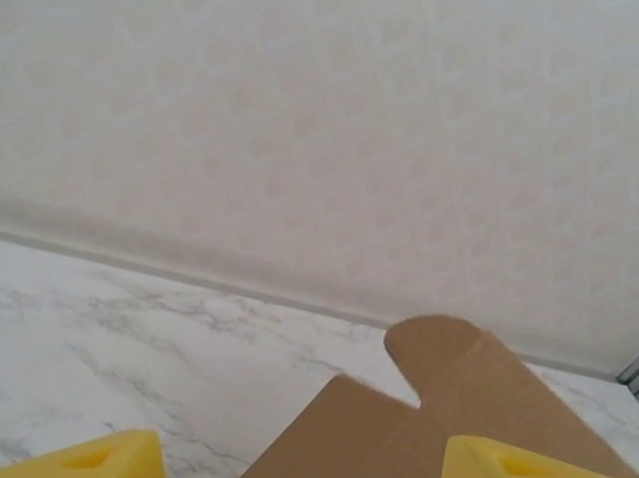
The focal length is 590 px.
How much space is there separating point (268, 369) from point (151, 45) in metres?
0.301

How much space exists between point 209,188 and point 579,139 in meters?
0.373

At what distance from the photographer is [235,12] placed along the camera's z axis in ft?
1.558

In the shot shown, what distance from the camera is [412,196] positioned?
0.615m

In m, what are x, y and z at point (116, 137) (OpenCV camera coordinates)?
(-0.181, -0.090, 0.524)

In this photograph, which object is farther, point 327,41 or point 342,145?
point 342,145

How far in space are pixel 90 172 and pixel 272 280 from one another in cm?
22.4

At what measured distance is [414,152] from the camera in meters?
0.583

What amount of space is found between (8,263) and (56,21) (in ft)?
0.691

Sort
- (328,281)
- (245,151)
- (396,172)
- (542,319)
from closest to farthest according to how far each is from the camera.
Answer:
1. (245,151)
2. (396,172)
3. (328,281)
4. (542,319)

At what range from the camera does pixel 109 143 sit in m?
0.526

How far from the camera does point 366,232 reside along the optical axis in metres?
0.636

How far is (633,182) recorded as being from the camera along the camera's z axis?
654 millimetres

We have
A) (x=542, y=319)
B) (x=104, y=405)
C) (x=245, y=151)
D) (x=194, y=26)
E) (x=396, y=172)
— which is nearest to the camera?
(x=104, y=405)

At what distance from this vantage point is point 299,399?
53.7cm

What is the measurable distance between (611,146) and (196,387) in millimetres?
477

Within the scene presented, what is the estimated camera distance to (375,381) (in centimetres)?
60.6

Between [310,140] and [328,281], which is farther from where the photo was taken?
[328,281]

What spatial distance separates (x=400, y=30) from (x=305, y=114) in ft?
0.351

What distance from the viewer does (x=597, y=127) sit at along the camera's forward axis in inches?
23.63

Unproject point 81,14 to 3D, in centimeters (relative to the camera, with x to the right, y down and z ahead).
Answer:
(-18.3, -17.3, 45.7)

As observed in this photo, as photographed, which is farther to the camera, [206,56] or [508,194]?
[508,194]

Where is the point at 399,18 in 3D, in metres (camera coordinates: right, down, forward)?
(0.065, -0.181, 0.500)
